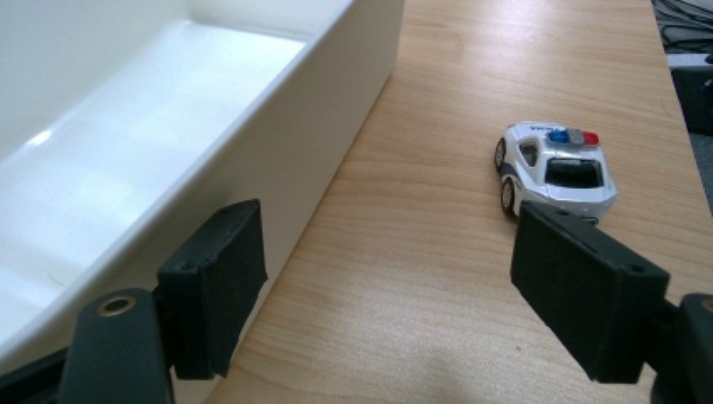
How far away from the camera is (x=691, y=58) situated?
1.24 m

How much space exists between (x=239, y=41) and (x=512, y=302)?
25.8cm

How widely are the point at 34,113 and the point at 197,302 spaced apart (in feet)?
0.79

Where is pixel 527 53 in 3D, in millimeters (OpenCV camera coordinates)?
(122, -105, 258)

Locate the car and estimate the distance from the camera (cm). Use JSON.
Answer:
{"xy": [555, 169], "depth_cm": 15.5}

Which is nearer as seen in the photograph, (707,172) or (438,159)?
(438,159)

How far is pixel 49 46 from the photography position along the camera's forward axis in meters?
0.22

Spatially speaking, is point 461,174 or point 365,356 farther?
point 461,174

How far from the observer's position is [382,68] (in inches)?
8.50

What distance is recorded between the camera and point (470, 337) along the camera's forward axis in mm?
144

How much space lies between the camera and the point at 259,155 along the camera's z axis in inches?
3.66

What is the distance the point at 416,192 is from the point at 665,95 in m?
0.18

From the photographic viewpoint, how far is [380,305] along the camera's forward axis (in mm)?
152

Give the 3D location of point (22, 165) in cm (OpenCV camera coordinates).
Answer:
(-19.0, -2.0, 20.7)

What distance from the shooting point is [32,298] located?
15.8 cm

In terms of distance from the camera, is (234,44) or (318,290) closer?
(318,290)

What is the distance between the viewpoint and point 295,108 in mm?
103

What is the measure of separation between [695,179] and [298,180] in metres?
0.20
